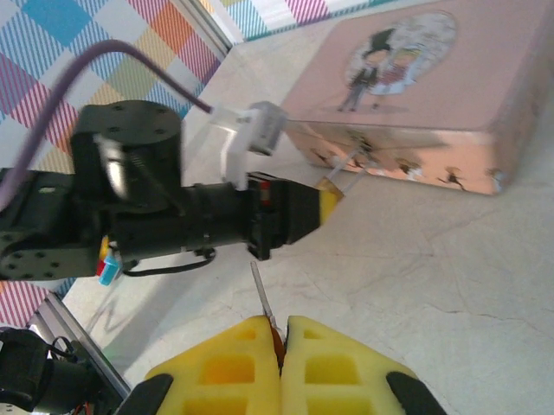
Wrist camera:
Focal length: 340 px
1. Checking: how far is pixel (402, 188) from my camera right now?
Pixel (402, 188) sits about 0.367 metres away.
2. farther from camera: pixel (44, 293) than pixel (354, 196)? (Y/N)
Y.
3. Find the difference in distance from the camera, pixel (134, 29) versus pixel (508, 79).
0.505 metres behind.
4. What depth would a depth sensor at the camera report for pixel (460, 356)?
I'd estimate 0.259 metres.
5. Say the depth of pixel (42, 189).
Its depth is about 0.248 metres.
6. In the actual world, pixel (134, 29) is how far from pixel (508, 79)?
Around 0.768 metres, point to point.
